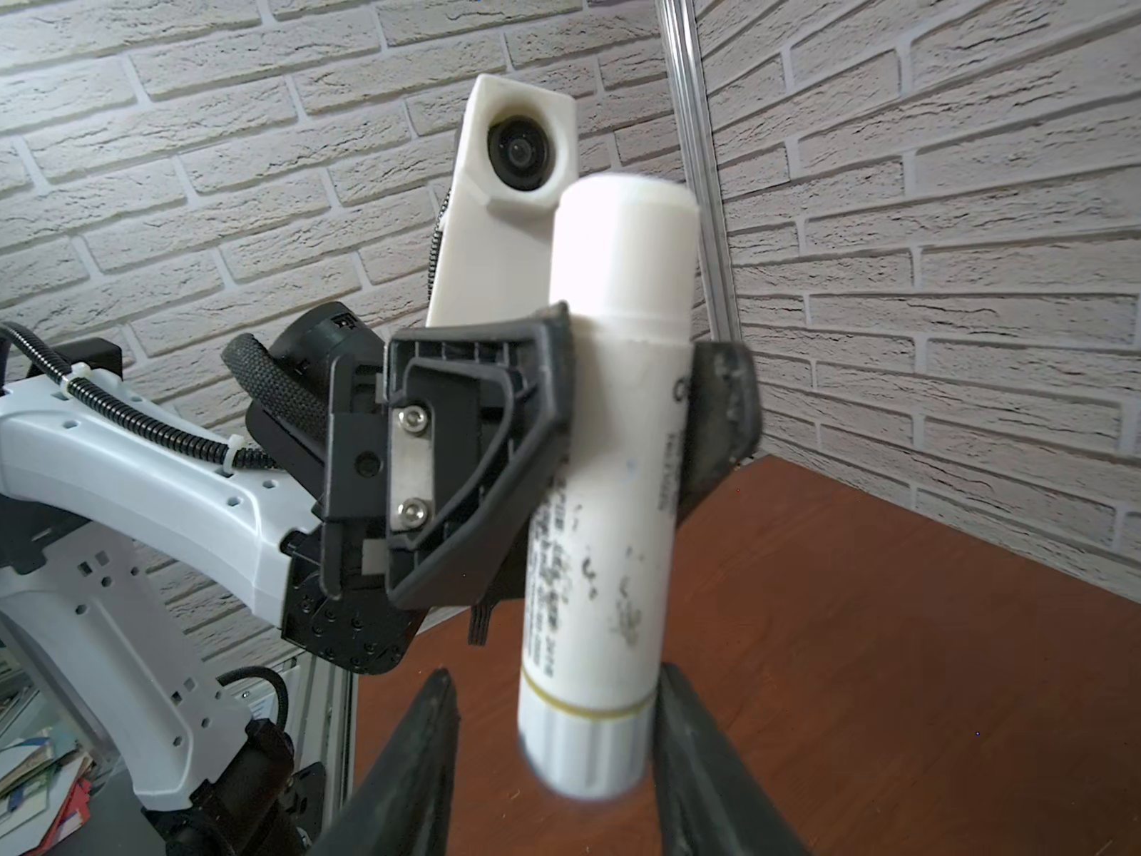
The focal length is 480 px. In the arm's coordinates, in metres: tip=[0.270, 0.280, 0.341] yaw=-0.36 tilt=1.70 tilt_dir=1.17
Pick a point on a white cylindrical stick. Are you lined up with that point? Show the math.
White cylindrical stick: at (610, 481)
Going straight down, the gripper lands at: (545, 692)
Offset right in the image ≈ 0.023 m
Offset up in the image ≈ -0.010 m, after correcting for the viewing angle (in raw pixels, the point is above the landing spot)
Image right, in the arm's axes = (cos(yaw), sin(yaw)) = (cos(-0.36), sin(-0.36)) = (0.936, -0.352)
Image up, in the arm's axes = (-sin(yaw), cos(yaw)) = (0.352, 0.936)
Move = offset right · image right + offset up · image up = 0.023 · (0.936, -0.352) + (-0.010) · (0.352, 0.936) = (0.018, -0.017) m
Target = tip + move = (0.270, 0.280) + (0.018, -0.017) = (0.288, 0.263) m
Length of the move = √(0.018² + (-0.017)²) = 0.025 m
Lined up (within 0.02 m)? 0.025 ≥ 0.02, so no
